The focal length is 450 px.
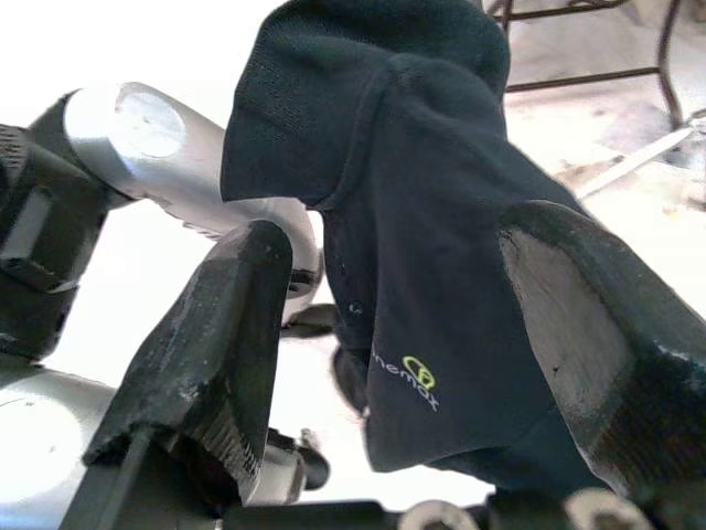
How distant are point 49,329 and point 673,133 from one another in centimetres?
122.1

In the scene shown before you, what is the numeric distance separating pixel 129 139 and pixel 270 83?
0.163 meters

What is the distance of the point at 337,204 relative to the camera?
0.211 m

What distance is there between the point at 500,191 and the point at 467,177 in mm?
16

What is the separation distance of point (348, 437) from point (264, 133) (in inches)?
27.05

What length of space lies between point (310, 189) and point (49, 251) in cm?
16.9

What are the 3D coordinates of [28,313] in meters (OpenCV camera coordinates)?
(-0.188, 0.031, 0.257)

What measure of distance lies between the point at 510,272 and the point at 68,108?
31.2 centimetres

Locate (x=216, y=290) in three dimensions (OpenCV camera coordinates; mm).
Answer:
(-21, 5, 67)

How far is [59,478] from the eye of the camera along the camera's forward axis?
21.7 centimetres

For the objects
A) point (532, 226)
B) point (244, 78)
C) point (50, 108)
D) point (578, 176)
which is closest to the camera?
point (532, 226)

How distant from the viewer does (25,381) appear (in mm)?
238

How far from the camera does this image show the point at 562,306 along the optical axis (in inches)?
3.01

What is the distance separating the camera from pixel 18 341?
0.252 metres

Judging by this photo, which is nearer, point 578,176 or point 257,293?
point 257,293

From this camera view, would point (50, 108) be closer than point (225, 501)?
No

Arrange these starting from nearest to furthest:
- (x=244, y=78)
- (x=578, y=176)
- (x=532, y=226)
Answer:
(x=532, y=226) → (x=244, y=78) → (x=578, y=176)

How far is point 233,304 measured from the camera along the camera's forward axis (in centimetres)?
6.5

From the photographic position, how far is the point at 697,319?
0.199 feet

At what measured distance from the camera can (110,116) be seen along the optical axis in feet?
0.957

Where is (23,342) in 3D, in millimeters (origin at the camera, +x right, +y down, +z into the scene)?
(-188, 47, 254)

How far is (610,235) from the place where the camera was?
0.247ft

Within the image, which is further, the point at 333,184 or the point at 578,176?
the point at 578,176
